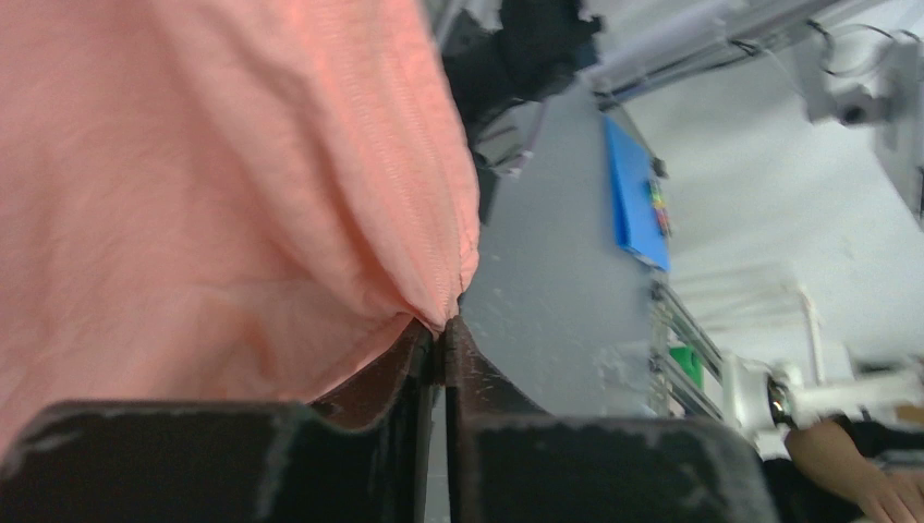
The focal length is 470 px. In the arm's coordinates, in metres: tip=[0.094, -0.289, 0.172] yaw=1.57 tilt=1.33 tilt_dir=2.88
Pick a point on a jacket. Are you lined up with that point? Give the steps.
Jacket: at (218, 196)
Going straight down, the gripper lands at: (228, 360)
Error right in the picture ≈ -0.050 m
Error up in the picture ≈ 0.049 m
Picture right, in the arm's axes = (cos(yaw), sin(yaw)) = (cos(1.57), sin(1.57)) = (0.001, 1.000)
Picture up, in the arm's axes = (-sin(yaw), cos(yaw)) = (-1.000, 0.001)
Move = error right * picture right + error up * picture up = -0.050 * (0.001, 1.000) + 0.049 * (-1.000, 0.001) = (-0.049, -0.050) m
Goal = tip + move = (0.094, -0.289) + (-0.049, -0.050) = (0.045, -0.339) m
Distance to move = sqrt((-0.049)^2 + (-0.050)^2) = 0.070 m
Lined up (within 0.02 m)? 0.070 >= 0.02, so no
